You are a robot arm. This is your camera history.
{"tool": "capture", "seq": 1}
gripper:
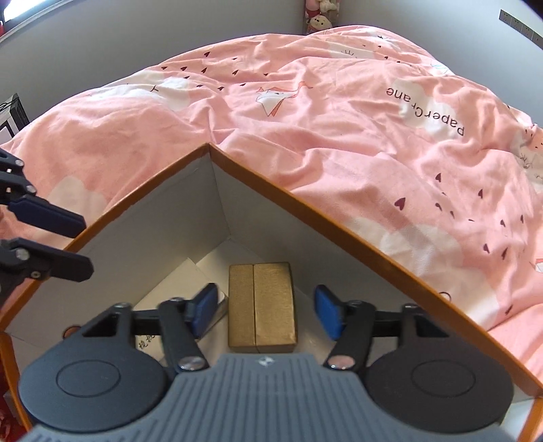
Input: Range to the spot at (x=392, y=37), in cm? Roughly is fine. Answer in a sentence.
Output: It's roughly 72 cm from the lens.
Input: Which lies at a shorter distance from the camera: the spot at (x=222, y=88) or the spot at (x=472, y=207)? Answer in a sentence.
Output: The closer one is the spot at (x=472, y=207).
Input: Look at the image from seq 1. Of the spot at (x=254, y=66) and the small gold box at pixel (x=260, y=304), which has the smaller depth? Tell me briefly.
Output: The small gold box at pixel (x=260, y=304), I think.
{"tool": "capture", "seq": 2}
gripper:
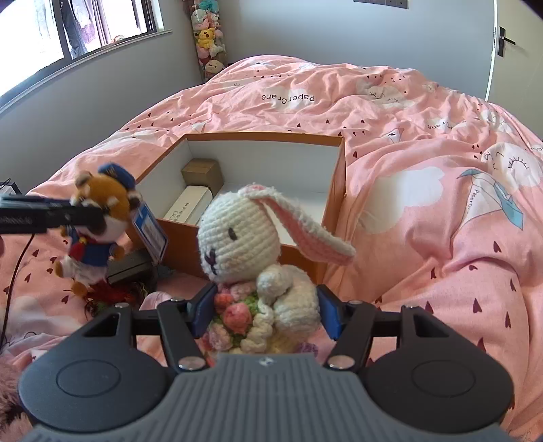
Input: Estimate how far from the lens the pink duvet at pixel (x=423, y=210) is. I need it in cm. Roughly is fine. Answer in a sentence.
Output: The camera is 25 cm from the pink duvet at pixel (x=423, y=210).
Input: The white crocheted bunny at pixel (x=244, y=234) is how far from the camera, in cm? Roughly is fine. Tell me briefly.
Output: Somewhere near 13 cm.
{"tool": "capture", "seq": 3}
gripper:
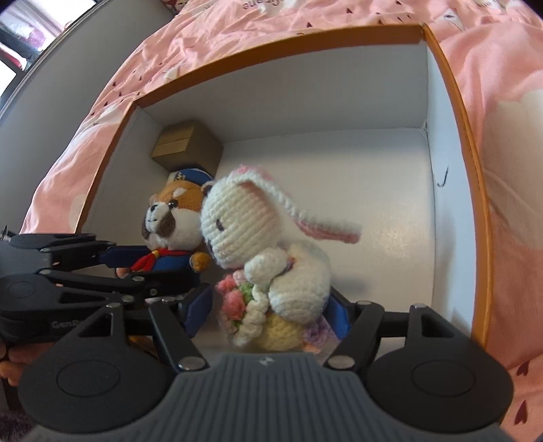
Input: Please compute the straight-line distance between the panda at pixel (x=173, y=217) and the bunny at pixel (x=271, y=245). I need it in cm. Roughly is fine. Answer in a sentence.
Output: It comes to 9 cm.
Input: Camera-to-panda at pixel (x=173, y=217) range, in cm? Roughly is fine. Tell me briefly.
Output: Close to 18 cm.
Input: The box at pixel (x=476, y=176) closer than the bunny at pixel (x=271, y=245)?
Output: yep
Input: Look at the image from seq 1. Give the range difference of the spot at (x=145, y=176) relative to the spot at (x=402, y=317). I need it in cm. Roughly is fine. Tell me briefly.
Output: 17 cm behind.
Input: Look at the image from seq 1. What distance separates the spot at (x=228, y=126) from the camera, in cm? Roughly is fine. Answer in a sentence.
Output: It's roughly 31 cm from the lens.
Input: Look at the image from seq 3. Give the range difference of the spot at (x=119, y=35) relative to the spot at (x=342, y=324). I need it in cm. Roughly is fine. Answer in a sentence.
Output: I'd say 105 cm.
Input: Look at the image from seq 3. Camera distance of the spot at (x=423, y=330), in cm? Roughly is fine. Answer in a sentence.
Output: That's 7 cm.
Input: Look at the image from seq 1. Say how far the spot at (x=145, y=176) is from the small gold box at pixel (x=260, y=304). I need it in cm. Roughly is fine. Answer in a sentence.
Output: The distance is about 19 cm.
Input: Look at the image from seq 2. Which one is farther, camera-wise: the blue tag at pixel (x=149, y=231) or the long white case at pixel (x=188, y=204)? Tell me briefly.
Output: Looks like the long white case.
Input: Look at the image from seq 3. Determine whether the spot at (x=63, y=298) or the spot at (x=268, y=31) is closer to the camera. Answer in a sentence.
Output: The nearer one is the spot at (x=63, y=298).
